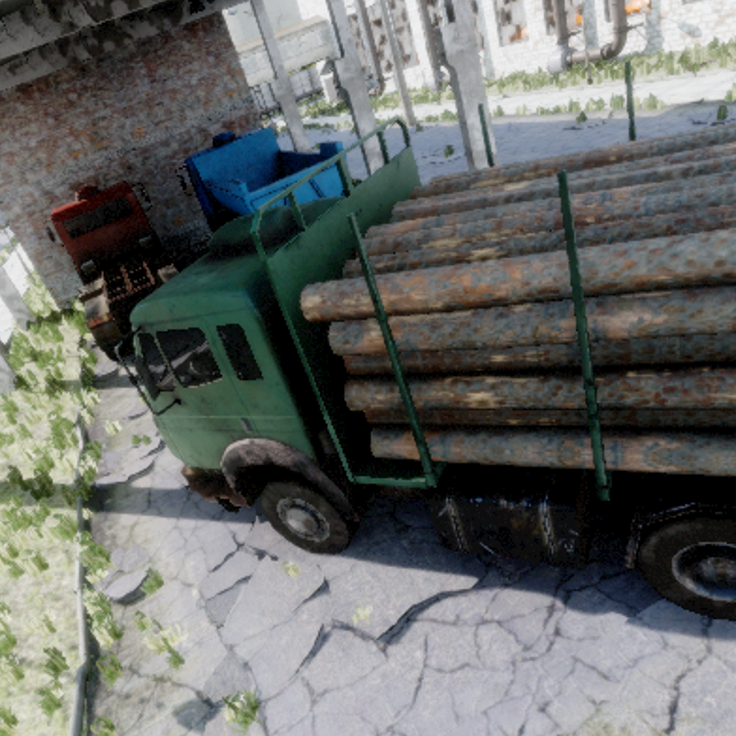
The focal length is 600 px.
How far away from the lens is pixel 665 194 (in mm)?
4553

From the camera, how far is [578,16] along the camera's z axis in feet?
124

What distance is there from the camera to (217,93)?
23976mm

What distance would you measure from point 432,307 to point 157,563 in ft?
19.9

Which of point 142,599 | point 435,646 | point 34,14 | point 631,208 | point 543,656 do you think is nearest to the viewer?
point 631,208

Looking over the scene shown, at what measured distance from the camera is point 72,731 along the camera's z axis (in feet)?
19.9

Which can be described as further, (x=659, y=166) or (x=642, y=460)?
(x=659, y=166)

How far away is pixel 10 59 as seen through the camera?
2016 centimetres

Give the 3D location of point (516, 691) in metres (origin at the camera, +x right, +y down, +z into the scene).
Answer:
(1.33, 2.94, 5.36)

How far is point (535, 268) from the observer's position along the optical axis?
420 centimetres

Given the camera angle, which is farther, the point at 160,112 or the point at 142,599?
the point at 160,112

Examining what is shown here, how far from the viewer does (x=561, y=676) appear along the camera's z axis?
17.6ft

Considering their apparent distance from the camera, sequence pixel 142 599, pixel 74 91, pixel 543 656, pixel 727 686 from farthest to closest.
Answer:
pixel 74 91, pixel 142 599, pixel 543 656, pixel 727 686

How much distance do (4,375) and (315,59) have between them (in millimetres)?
54235

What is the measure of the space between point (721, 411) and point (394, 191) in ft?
13.5

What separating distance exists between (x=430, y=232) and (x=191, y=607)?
5470 mm

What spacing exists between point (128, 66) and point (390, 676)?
77.5ft

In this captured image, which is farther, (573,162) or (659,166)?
(573,162)

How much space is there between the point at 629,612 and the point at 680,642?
0.49 meters

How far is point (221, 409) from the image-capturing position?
21.8ft

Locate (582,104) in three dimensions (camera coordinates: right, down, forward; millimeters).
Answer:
(8732, -10753, 26362)

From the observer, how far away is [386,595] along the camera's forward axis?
6.61 metres

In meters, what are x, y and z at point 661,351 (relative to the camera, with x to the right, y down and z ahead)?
(1.99, -0.10, 4.29)
